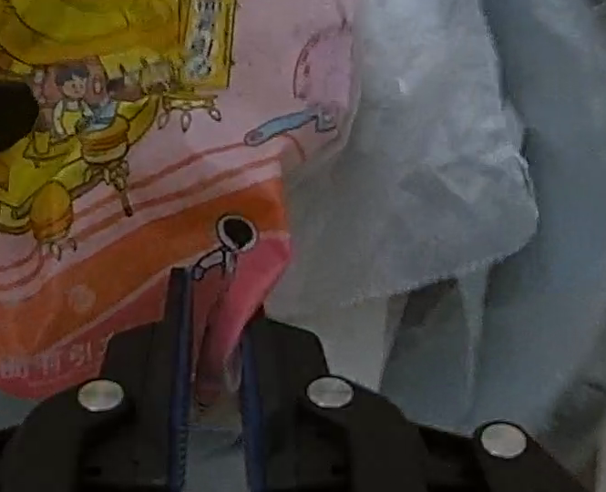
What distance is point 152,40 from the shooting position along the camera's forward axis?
122mm

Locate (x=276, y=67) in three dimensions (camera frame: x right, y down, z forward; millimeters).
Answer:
(-6, -41, 125)

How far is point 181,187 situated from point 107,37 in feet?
0.139

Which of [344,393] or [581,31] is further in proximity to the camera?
[581,31]

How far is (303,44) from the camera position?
0.413 ft

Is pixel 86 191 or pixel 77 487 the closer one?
pixel 77 487

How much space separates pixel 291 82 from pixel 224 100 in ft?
0.053

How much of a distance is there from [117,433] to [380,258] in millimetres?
78

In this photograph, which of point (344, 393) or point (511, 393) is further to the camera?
point (511, 393)

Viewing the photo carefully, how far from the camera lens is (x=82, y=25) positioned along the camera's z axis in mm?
120

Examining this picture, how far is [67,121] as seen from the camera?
11.8 cm

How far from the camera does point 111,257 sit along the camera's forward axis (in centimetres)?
11.7

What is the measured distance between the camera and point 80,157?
118mm

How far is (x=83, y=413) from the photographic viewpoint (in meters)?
0.071

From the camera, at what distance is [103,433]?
0.071m

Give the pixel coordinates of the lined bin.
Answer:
(605,116)

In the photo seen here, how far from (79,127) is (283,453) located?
0.087 metres

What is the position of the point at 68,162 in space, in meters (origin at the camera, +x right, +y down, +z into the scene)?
(-0.053, -0.018, 0.118)
